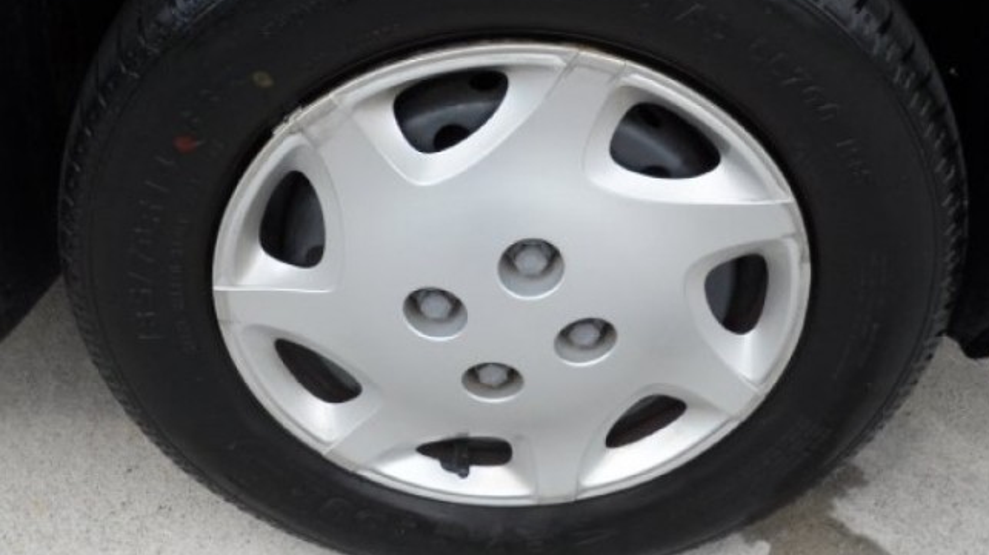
Is the width of the wheel cover seen at (512,274) above 60 cm? Answer yes or no.
No.

How long would a straight line from the wheel cover seen at (512,274) to the tire seen at (511,8) be? Tell me briefly.
Around 18.9 cm, point to point.

How far back from the lens is the tire seen at (511,8)? Tell me briefly.
Somewhere near 109.1 cm.

